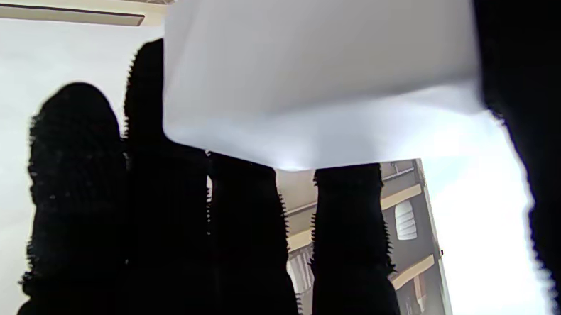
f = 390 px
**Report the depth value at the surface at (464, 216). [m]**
about 1.133 meters

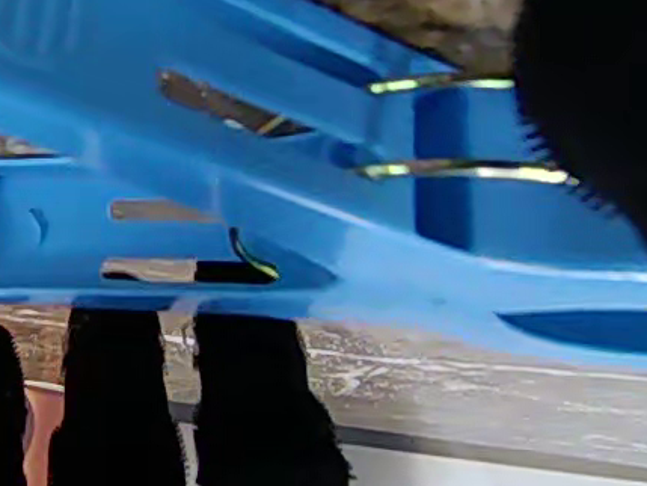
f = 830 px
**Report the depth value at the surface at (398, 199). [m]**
about 0.112 meters

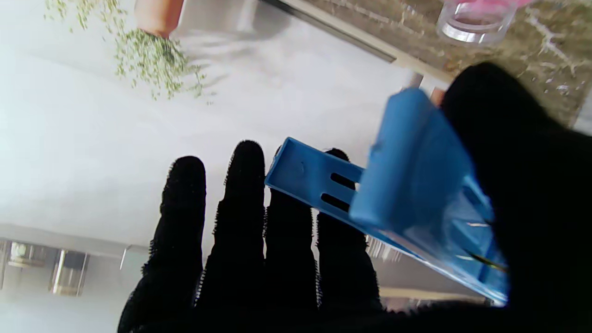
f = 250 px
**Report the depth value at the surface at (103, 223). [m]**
about 0.581 meters

